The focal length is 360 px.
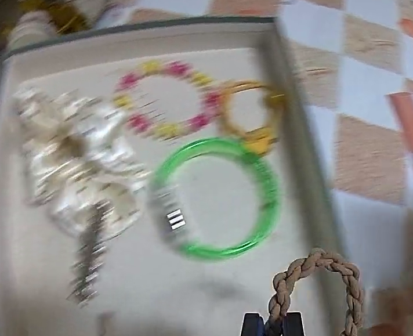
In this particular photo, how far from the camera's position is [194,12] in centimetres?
30.4

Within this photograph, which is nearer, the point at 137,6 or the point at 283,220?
the point at 283,220

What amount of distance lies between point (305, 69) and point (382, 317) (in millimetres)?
206

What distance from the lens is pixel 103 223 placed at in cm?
20.9

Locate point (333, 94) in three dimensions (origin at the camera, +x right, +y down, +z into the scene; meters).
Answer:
(0.101, -0.063, 0.278)

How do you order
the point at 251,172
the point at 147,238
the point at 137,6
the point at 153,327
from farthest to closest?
the point at 137,6
the point at 251,172
the point at 147,238
the point at 153,327

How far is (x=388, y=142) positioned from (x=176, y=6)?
0.220 meters

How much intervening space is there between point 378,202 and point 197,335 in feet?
0.523

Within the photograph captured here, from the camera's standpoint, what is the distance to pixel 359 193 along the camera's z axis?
0.243m

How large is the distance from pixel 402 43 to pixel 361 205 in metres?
0.194

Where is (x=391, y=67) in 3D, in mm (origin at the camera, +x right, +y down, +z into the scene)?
(167, -102, 296)

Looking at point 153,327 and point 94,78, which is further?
point 94,78

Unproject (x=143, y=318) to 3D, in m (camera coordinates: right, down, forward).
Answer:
(-0.041, 0.088, 0.199)

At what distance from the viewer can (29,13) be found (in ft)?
2.475

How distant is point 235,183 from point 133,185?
0.218 ft

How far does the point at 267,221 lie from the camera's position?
0.220 meters

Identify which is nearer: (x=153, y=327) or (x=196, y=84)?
(x=153, y=327)

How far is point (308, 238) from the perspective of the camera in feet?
0.731

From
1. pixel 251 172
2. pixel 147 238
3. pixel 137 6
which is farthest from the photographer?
pixel 137 6

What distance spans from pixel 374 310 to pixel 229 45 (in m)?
0.230

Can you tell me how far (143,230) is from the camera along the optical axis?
22.0cm

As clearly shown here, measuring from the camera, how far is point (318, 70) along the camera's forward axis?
287 millimetres

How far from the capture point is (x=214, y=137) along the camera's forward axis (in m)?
0.247
